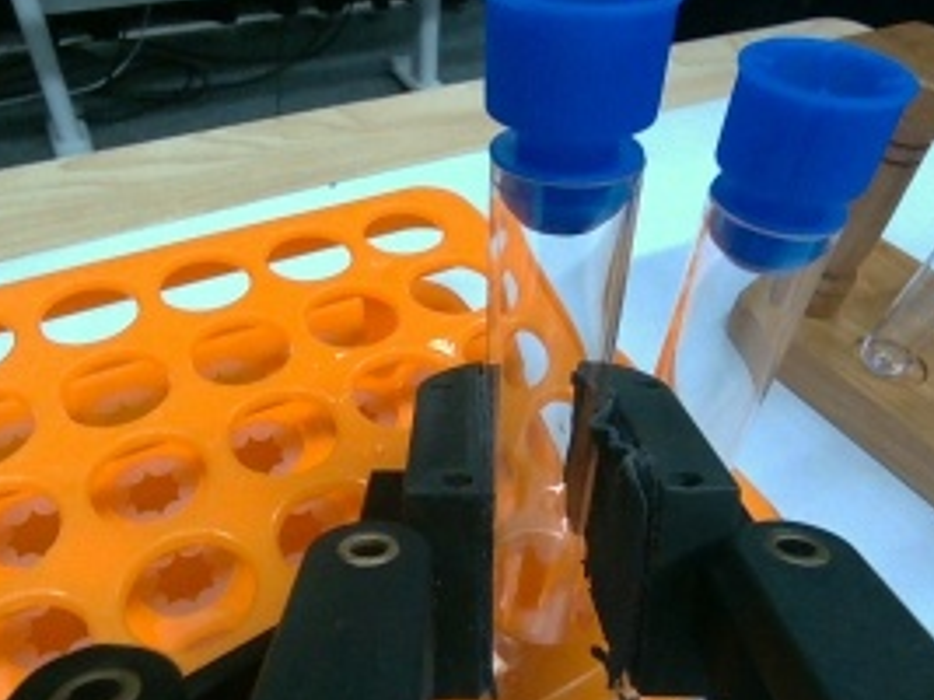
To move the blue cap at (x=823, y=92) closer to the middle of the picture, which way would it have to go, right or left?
left

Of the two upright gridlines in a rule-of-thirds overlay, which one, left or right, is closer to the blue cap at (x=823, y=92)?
right

